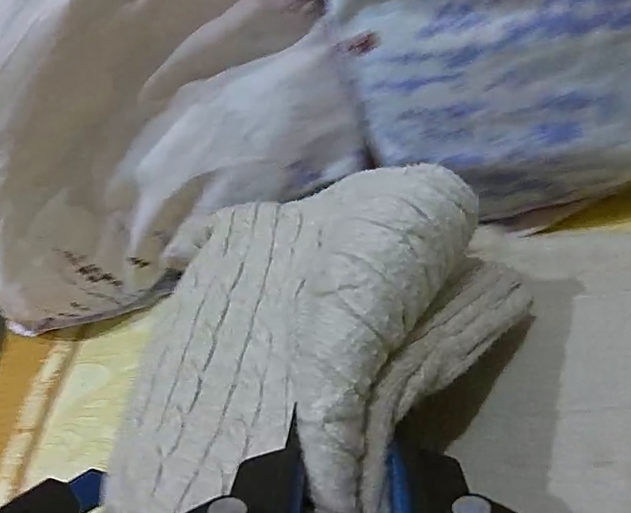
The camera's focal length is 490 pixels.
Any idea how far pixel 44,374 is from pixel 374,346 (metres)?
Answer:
0.452m
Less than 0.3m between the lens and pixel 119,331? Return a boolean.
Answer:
false
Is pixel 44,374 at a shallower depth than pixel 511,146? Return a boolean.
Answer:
false
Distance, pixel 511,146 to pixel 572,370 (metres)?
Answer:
0.090m
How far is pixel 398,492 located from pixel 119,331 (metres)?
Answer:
0.348m
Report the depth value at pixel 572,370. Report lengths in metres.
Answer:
0.152m
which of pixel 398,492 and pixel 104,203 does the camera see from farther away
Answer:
pixel 104,203
